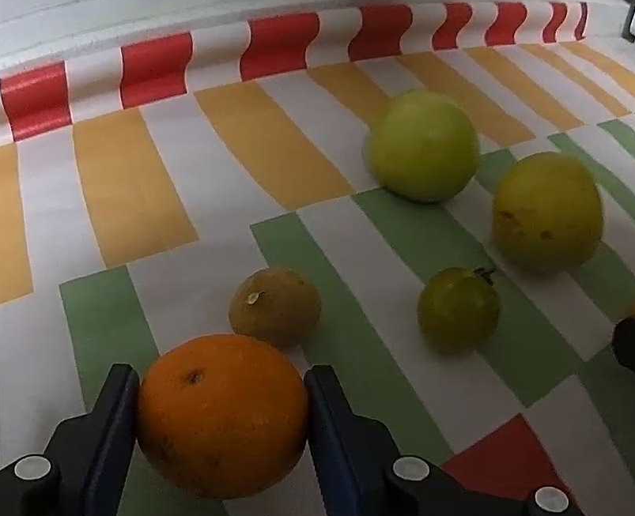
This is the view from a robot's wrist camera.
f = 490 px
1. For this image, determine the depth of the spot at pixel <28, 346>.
14.4 centimetres.
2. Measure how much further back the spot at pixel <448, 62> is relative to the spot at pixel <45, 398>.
18.7 centimetres.
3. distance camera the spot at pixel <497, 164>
24.4 centimetres.
